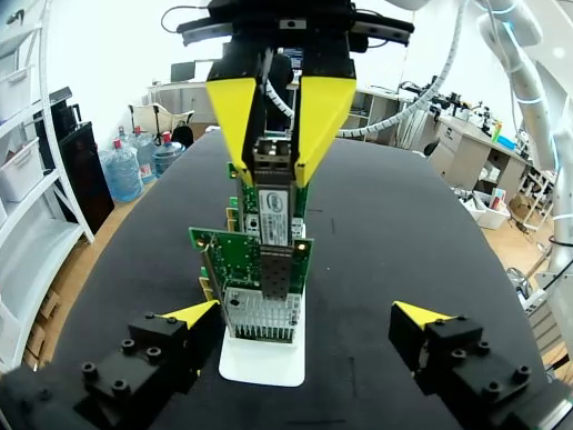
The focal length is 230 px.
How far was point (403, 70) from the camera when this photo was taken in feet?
7.22

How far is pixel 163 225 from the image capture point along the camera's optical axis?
33.1 centimetres

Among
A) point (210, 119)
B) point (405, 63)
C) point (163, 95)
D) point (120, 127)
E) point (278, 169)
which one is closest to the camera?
point (278, 169)

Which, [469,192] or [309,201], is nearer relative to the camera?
[309,201]

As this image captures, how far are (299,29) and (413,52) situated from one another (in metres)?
3.12

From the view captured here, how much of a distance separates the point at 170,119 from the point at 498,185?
315.1 centimetres

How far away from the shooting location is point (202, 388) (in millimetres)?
162

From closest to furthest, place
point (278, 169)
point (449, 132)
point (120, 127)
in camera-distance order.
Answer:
point (278, 169)
point (449, 132)
point (120, 127)

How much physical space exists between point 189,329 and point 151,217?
0.33 m

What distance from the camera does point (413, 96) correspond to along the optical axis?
209.0 cm

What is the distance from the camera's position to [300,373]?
0.595 feet

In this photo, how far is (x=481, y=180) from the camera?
1.66m

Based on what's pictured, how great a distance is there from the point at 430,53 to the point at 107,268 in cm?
338.7

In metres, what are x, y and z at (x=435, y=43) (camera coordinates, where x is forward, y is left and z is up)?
(1.879, -1.807, 2.184)

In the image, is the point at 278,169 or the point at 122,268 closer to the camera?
the point at 278,169

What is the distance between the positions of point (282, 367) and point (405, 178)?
0.50 meters

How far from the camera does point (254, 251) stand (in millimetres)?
124

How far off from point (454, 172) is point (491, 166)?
0.55 meters

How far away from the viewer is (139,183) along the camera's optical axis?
5.206 ft

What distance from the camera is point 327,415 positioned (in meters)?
0.15

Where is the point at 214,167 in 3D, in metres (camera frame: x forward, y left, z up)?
(0.483, 0.156, 0.103)

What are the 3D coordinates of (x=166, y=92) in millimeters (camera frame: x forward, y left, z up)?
(2462, 1606, 1589)
